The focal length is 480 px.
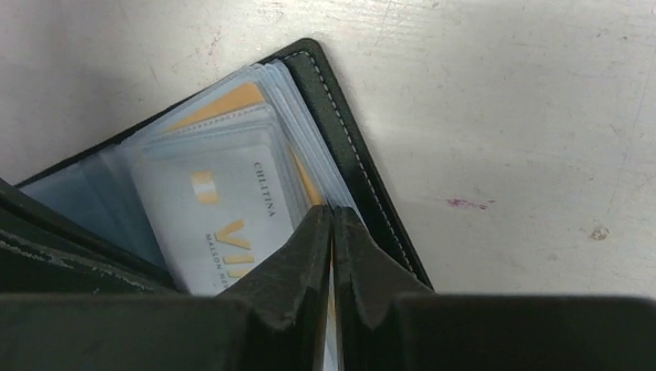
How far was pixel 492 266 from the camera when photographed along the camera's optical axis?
15.8 cm

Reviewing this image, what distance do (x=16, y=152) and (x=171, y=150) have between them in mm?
74

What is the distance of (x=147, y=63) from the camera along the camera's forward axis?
16.2 centimetres

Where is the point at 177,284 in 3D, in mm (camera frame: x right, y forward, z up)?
(-53, 174, -35)

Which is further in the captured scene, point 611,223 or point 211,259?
point 211,259

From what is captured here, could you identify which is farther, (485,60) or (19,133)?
(19,133)

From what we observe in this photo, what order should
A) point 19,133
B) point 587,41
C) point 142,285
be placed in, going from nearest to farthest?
point 587,41
point 142,285
point 19,133

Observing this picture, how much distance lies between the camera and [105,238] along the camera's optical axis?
17.7 cm

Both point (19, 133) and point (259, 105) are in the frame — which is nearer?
point (259, 105)

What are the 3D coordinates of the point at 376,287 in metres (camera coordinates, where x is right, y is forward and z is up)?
(0.008, 0.084, -0.017)

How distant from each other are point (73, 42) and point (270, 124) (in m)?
0.081

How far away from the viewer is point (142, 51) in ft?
0.529

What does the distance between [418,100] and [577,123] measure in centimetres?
4.7

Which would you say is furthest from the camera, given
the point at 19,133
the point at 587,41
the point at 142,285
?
the point at 19,133

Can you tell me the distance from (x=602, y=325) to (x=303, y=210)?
125 millimetres

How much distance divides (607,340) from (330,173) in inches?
4.73

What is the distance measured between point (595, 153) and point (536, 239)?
0.032 metres

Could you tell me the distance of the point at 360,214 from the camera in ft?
0.512

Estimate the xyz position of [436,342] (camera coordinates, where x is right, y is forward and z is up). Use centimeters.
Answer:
(0.8, 3.5, -1.1)

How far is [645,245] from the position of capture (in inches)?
5.73

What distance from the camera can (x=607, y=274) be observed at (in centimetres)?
15.1

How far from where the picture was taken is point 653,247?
0.145 metres

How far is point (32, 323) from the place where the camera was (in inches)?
1.30
